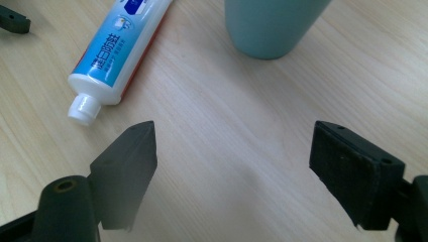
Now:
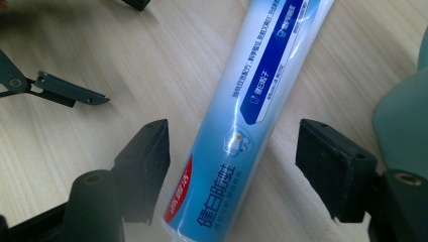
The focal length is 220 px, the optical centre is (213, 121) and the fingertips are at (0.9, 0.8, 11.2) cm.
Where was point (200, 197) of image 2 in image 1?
[93, 53]
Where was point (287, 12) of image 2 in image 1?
out of view
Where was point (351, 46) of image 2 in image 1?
out of view
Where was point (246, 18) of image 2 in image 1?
out of view
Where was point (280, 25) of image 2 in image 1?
out of view
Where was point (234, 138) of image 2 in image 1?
[119, 21]
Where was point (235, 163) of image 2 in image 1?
[120, 34]
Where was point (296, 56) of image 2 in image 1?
out of view
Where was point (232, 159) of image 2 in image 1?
[117, 32]
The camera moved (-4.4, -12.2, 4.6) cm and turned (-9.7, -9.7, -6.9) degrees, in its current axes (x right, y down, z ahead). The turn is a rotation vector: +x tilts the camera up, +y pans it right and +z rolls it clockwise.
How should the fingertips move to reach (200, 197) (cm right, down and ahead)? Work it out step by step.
In image 1: (93, 53)
Lens distortion: small
With the camera's turn undone = (93, 53) rotated by (9.7, 9.7, 6.9) degrees = (142, 4)
Shift in y = 4 − 197 = -193 px
Pixels from centre = 4 − 121 = -117 px
Depth = (focal length × move down − pixels from centre × move ahead) ÷ shift = (220 × (-12.2) − (-117) × 4.6) ÷ (-193) = (-2684 − (-538.2)) ÷ (-193) = -2145.8 ÷ (-193) = 11.1 cm
Right of the camera = (x − centre x) × depth ÷ focal length = (200 − 213) × 11.1 ÷ 220 = -0.7 cm
Down from the camera = (y − centre y) × depth ÷ focal length = (197 − 121) × 11.1 ÷ 220 = 3.8 cm
Offset = (right, down, depth) − fingertips = (-0.7, 3.8, 11.1) − (0.9, 0.8, 11.2) = (-1.6, 3.0, -0.1) cm
Would closing now pinch that exact spot? no
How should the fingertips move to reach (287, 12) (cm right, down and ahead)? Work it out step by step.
In image 1: out of view, so can't triangulate
Depth by eye ≈ 13.8 cm
Right of the camera = (x − centre x) × depth ÷ focal length = (287 − 213) × 13.8 ÷ 220 = 4.6 cm
Down from the camera = (y − centre y) × depth ÷ focal length = (12 − 121) × 13.8 ÷ 220 = -6.8 cm
Offset = (right, down, depth) − fingertips = (4.6, -6.8, 13.8) − (0.9, 0.8, 11.2) = (3.7, -7.6, 2.6) cm
Would closing now pinch that exact spot? no
